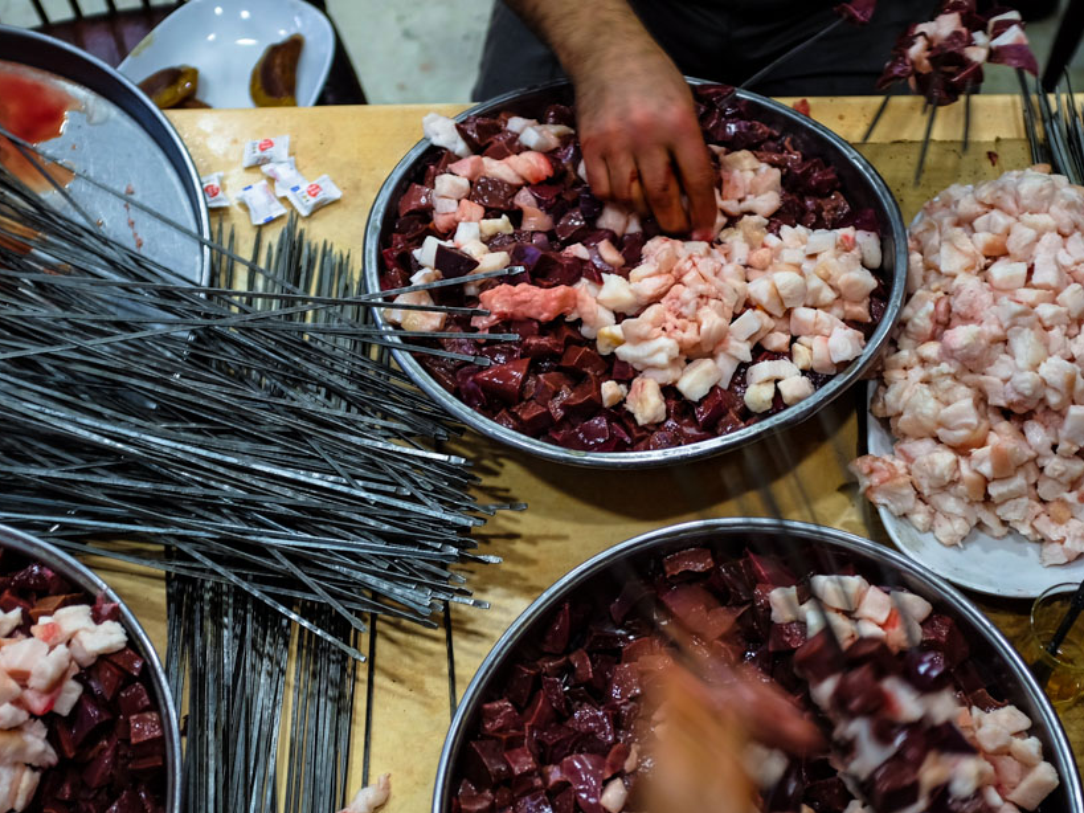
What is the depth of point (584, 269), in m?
0.949
